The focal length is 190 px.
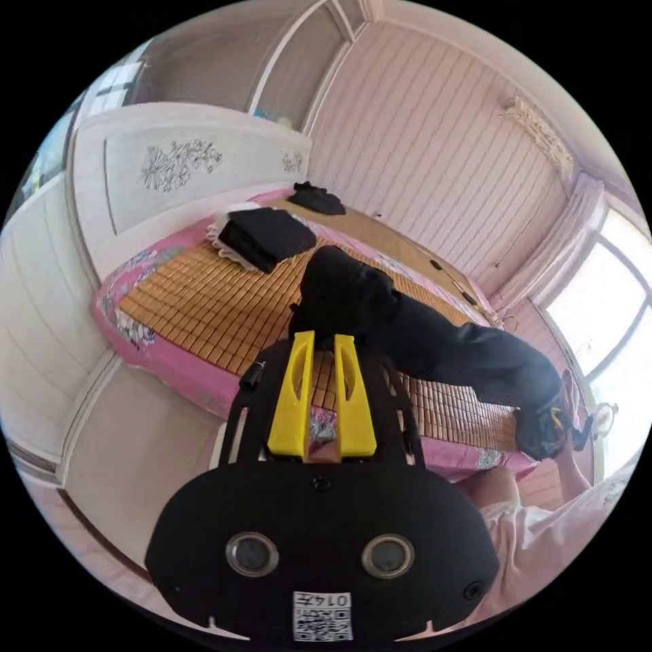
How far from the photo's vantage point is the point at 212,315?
0.446m

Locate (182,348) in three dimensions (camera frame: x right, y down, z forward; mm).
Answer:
(-338, 36, 365)

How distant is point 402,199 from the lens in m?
1.667

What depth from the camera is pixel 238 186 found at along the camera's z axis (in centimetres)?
84.1

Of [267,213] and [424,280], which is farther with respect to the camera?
[424,280]

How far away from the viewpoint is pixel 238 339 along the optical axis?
434 mm

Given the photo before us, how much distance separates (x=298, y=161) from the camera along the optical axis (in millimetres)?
1340

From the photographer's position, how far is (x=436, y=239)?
6.086ft

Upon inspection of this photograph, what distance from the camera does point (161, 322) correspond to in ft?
1.213

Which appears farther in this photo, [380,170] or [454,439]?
[380,170]

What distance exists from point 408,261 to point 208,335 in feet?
4.575

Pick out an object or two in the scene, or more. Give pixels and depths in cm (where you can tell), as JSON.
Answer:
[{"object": "bed", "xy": [204, 305], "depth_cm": 45.4}, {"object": "smaller dark garment", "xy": [316, 197], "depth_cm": 137.3}, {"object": "headboard", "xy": [176, 170]}]

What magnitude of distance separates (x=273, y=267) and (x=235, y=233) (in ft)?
0.576

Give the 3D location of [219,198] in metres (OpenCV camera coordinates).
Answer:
(-0.574, -0.707, 0.763)

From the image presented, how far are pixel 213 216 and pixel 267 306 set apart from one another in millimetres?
699

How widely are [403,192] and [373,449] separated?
231.2cm

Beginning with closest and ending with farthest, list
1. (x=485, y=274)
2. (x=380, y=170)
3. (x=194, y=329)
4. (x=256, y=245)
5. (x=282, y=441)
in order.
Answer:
1. (x=282, y=441)
2. (x=194, y=329)
3. (x=256, y=245)
4. (x=380, y=170)
5. (x=485, y=274)

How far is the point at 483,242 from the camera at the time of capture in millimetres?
1668
